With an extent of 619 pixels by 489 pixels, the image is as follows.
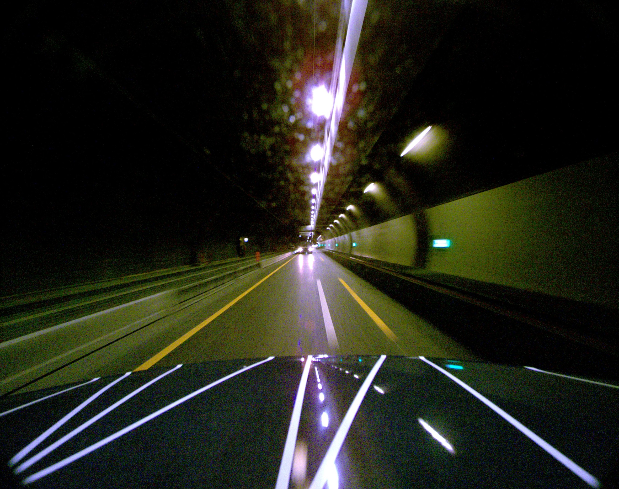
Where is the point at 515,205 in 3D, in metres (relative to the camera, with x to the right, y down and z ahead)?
(5.79, -1.16, 6.14)

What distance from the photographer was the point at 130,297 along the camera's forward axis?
779cm

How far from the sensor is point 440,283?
8.41 meters

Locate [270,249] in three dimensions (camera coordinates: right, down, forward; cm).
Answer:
(-1063, 78, 5772)

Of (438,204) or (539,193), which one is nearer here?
(539,193)

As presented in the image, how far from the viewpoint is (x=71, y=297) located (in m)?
8.21

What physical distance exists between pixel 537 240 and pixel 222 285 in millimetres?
10796

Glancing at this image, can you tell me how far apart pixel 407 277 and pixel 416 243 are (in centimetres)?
298

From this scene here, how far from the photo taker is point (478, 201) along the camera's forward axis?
7323 millimetres

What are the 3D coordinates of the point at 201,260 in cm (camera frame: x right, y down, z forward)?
(-1063, 132, 2115)

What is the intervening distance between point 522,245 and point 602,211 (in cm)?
180

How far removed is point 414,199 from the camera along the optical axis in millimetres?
10994

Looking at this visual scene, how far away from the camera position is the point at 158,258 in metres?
15.4

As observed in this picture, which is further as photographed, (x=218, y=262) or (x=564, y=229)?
(x=218, y=262)

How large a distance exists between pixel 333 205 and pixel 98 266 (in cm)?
1687

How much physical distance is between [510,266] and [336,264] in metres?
12.4

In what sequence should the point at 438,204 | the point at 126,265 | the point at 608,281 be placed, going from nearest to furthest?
the point at 608,281 < the point at 438,204 < the point at 126,265

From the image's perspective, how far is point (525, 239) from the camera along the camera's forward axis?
5.99 metres

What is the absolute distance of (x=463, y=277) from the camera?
8.16m

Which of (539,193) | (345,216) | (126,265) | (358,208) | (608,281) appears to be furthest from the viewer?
(345,216)

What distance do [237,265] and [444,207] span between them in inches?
633

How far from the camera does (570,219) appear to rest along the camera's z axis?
491 centimetres
